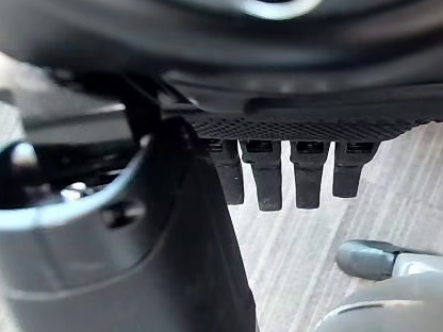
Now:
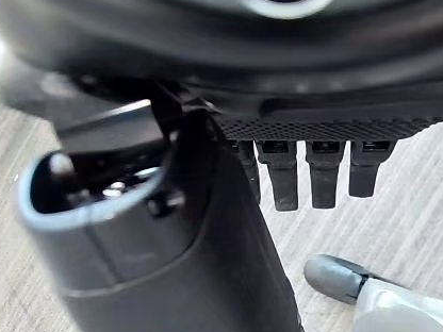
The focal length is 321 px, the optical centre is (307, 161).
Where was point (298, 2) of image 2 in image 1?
moved
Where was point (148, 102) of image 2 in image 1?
moved
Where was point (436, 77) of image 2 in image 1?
on the gripper
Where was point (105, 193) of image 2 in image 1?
moved
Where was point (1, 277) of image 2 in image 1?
out of view
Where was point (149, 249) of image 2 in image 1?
moved
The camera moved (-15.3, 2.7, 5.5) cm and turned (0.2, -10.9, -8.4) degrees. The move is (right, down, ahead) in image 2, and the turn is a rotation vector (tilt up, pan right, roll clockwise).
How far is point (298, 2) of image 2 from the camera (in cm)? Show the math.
In image 1: it moved, so can't triangulate
Depth ≈ 4.8 cm
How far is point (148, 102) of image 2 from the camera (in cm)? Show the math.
In image 1: it moved, so can't triangulate
Depth ≈ 5.3 cm
